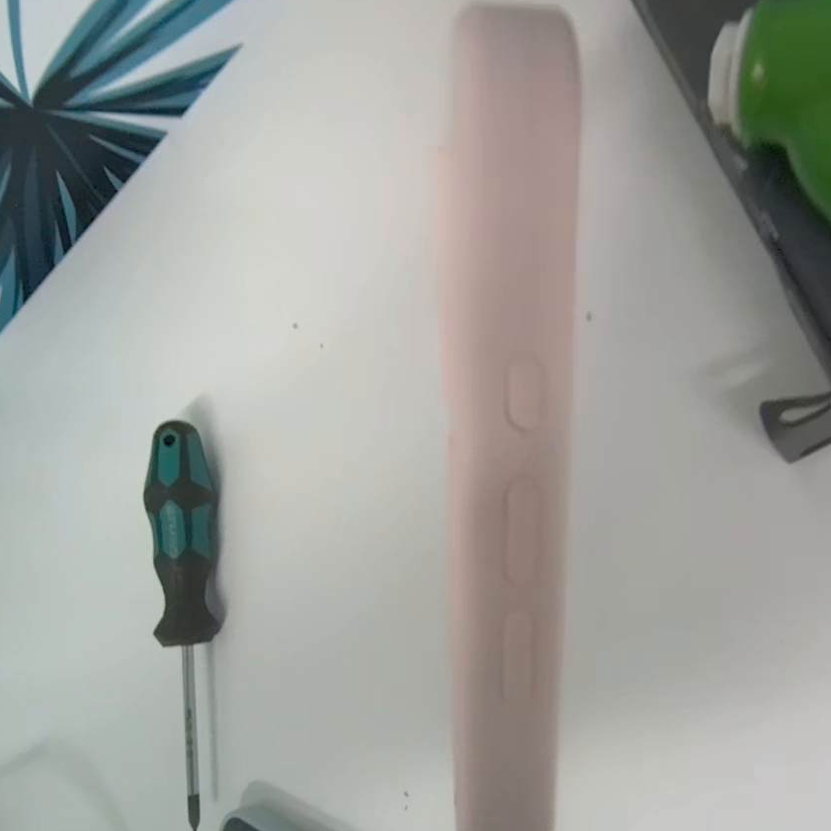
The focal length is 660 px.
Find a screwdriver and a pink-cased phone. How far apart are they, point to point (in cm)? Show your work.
Screwdriver: pixel (181, 494), depth ≈ 30.3 cm
Pink-cased phone: pixel (504, 757), depth ≈ 7.5 cm
Offset in the image plane ≈ 15.0 cm
Depth offset = 30.3 - 7.5 = 22.8 cm
Distance = √(offset in the image plane² + depth offset²) = √(15.0² + 22.8²) = 27.3 cm
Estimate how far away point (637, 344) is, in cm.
21.7
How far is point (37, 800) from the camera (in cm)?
38.5
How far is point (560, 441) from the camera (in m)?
0.07
